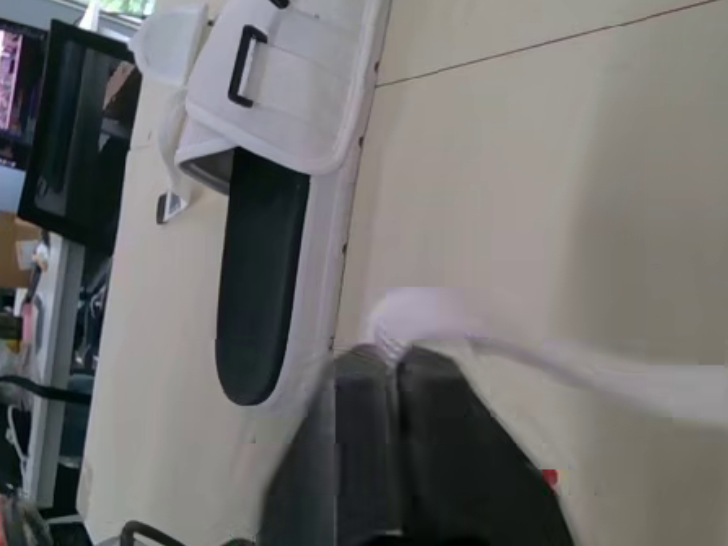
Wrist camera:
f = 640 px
Query: Please tell me whether the spot at x=631, y=136 or the spot at x=171, y=489 is farther from the camera. Format: JSON
Result: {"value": "spot at x=171, y=489"}
Query: distance the spot at x=360, y=250 and the spot at x=214, y=424
Answer in mm. Format: JSON
Result: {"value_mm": 164}
Query: Report the depth value at the spot at x=38, y=134. Answer in mm. Format: JSON
Result: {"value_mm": 1180}
Query: Which is nearest the camera out of the spot at x=214, y=424 and the spot at x=443, y=116? Format: JSON
Result: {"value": "spot at x=443, y=116"}
Query: Find the distance between the spot at x=360, y=250 and the camera. Answer in mm. Format: JSON
Result: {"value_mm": 275}
Query: Give me the depth of the spot at x=388, y=235. Answer in mm. Format: JSON
Result: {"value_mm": 259}
